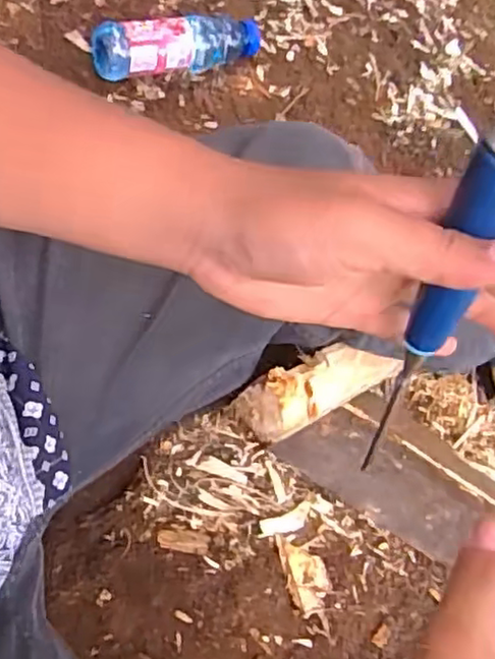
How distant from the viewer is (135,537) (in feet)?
2.039

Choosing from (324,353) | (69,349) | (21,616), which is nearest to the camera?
(21,616)

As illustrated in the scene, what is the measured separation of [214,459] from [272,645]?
0.182 meters

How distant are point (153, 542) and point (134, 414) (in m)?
0.198

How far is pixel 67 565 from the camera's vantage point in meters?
0.586

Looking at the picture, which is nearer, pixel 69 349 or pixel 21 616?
pixel 21 616

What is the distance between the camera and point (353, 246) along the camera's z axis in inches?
10.40

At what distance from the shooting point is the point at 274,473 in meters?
0.697

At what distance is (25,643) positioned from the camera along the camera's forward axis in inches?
14.39

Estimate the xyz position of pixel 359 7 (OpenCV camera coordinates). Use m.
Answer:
(0.166, -0.497, 1.134)

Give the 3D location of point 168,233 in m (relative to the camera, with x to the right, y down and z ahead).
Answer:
(-0.036, -0.041, 0.300)

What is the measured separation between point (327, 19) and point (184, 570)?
84.3 centimetres

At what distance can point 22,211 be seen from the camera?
1.049 ft

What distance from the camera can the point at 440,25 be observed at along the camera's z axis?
1.251m

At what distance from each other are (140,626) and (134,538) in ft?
0.258

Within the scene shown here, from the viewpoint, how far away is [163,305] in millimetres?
492

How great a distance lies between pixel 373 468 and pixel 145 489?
0.233m

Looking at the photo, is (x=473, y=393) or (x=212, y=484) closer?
(x=212, y=484)

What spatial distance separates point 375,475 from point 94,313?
0.375 meters

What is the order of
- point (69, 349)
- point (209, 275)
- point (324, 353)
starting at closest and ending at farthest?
point (209, 275) → point (69, 349) → point (324, 353)

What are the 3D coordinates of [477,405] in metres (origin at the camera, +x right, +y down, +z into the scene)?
(0.277, 0.098, 0.871)

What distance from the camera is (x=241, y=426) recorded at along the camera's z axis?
70.4cm
